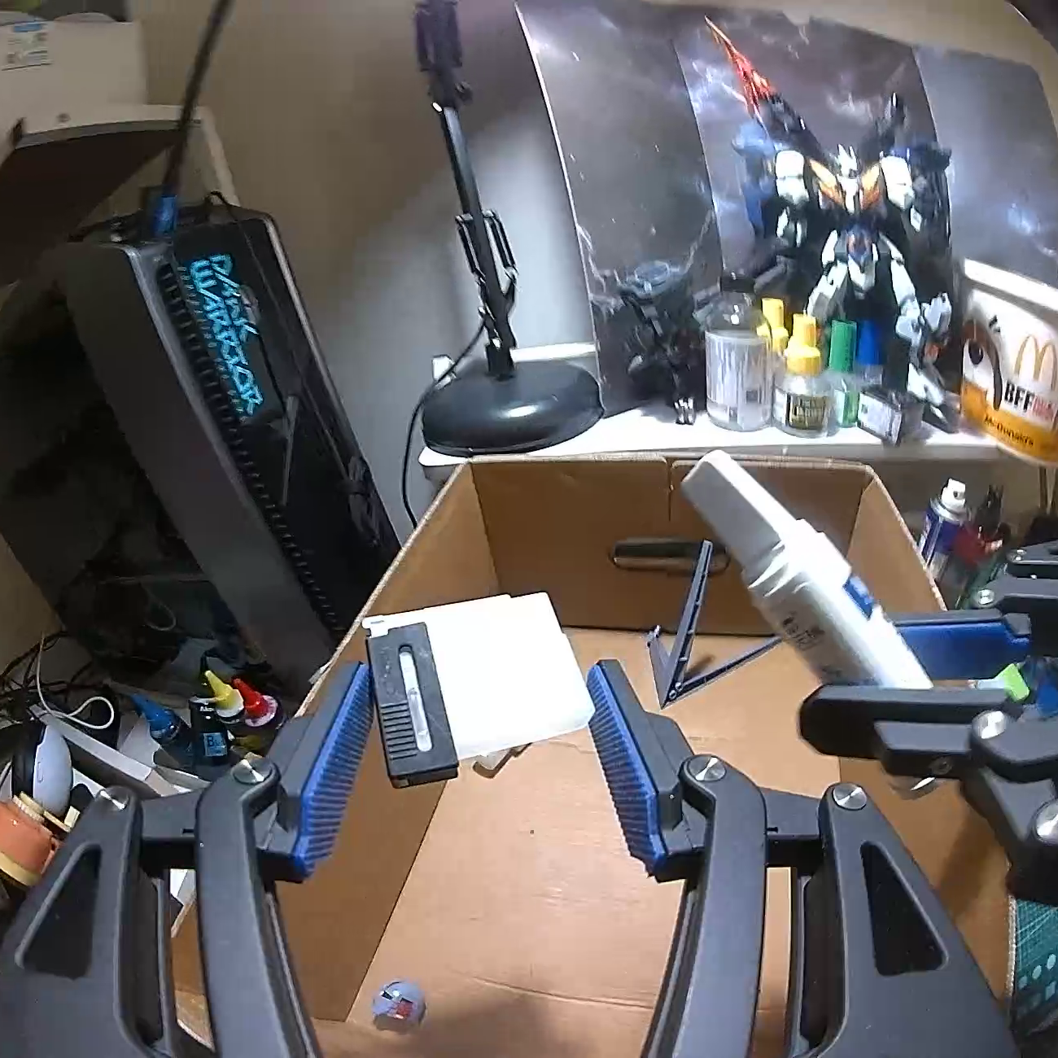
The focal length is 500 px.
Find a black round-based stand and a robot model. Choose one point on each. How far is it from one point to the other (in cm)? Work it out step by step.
Black round-based stand: at (531, 409), depth ≈ 35.9 cm
Robot model: at (793, 196), depth ≈ 25.7 cm
Offset across the image ≈ 26.0 cm
Depth offset = 35.9 - 25.7 = 10.2 cm
Distance = √(offset across the image² + depth offset²) = √(26.0² + 10.2²) = 27.9 cm
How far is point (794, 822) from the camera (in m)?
0.064
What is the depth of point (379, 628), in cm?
12.4
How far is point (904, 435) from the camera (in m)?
0.262
